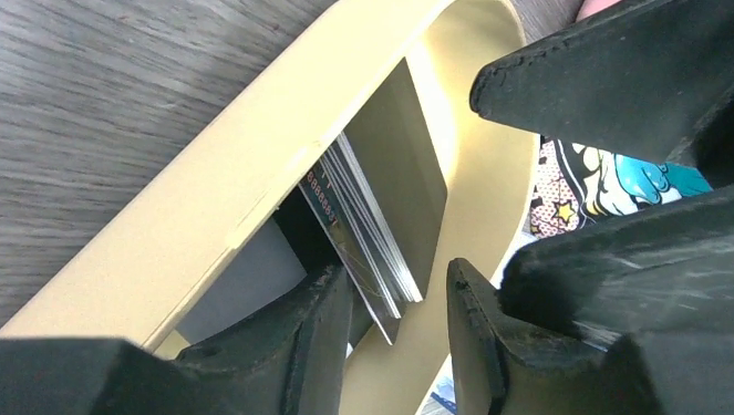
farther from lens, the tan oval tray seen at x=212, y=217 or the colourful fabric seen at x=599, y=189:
the colourful fabric
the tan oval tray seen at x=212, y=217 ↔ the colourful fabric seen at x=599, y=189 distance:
291 millimetres
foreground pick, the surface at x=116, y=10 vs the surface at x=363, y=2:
the surface at x=116, y=10
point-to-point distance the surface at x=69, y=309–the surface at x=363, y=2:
97 millimetres
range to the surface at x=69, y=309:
92 millimetres
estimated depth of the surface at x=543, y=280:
71 millimetres
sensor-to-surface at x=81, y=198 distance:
105 millimetres
